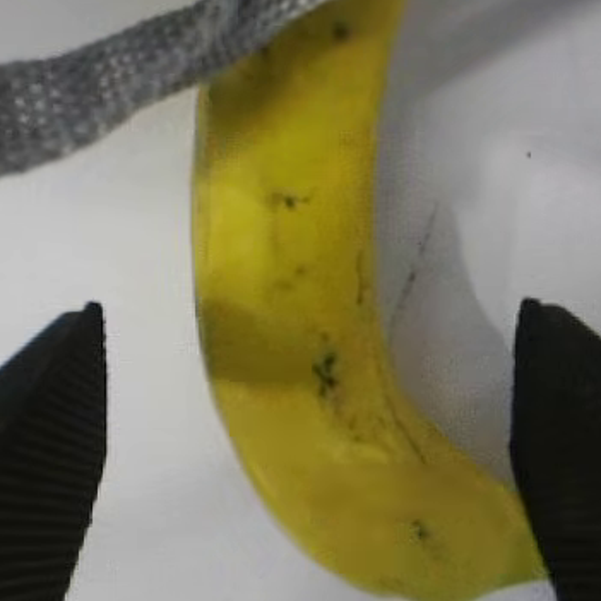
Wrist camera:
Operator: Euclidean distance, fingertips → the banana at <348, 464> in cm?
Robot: approx. 3.7 centimetres
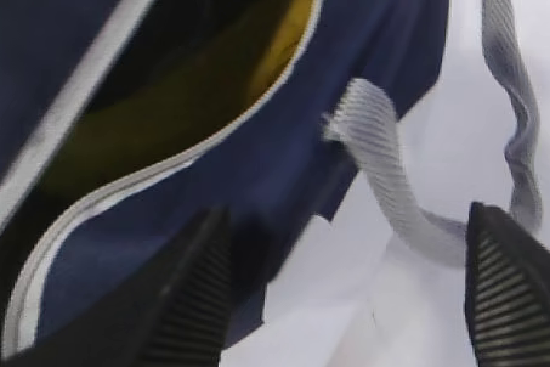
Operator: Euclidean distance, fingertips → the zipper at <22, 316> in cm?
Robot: approx. 7.1 centimetres
